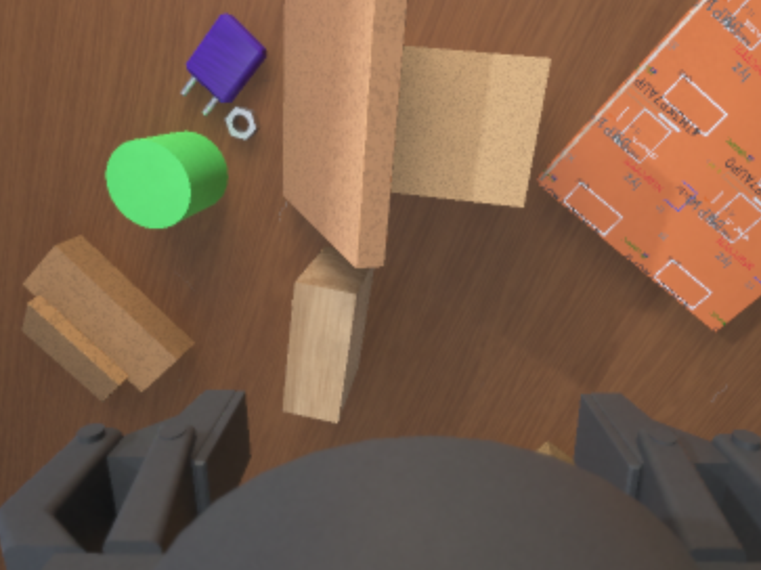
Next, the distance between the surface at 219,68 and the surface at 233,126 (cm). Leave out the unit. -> 3.8
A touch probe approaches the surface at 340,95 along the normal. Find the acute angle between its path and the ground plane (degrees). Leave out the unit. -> 32
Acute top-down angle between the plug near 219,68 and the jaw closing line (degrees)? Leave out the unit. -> 46
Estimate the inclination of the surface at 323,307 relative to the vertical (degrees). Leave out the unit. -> 90
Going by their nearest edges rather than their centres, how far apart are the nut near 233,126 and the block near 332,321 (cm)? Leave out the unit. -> 9.4
